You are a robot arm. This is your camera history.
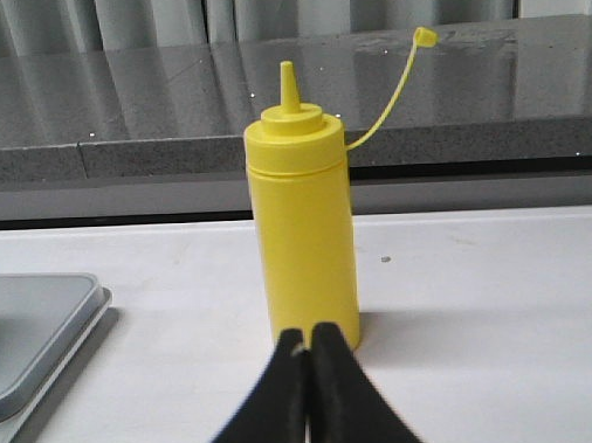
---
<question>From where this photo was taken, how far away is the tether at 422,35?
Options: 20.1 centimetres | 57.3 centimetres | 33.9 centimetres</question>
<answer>33.9 centimetres</answer>
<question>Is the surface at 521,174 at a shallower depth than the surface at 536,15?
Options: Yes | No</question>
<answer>Yes</answer>
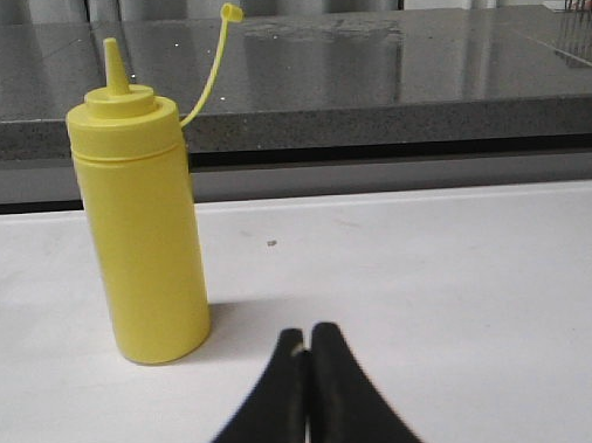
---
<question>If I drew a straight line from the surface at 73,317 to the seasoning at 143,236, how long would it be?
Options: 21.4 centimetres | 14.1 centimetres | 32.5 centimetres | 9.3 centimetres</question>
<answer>14.1 centimetres</answer>
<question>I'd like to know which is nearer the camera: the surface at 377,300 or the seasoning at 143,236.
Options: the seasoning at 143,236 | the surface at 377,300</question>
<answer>the seasoning at 143,236</answer>
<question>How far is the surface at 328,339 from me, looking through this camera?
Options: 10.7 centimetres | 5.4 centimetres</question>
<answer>10.7 centimetres</answer>
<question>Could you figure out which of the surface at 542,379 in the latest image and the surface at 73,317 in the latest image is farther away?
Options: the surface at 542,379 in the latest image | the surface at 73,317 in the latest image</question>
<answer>the surface at 73,317 in the latest image</answer>
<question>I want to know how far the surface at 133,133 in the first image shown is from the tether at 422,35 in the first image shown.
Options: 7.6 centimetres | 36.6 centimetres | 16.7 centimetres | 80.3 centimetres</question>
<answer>36.6 centimetres</answer>
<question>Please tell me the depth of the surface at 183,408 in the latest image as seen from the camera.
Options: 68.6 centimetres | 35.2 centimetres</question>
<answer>35.2 centimetres</answer>
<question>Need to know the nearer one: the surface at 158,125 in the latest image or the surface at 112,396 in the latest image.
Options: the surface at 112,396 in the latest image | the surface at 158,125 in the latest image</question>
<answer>the surface at 158,125 in the latest image</answer>
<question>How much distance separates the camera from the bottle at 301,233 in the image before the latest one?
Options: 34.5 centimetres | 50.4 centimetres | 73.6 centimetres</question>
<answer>34.5 centimetres</answer>
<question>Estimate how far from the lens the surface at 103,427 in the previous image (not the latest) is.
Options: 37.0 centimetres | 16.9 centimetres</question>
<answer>37.0 centimetres</answer>
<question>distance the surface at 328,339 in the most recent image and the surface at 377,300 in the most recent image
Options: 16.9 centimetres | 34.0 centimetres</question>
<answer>34.0 centimetres</answer>
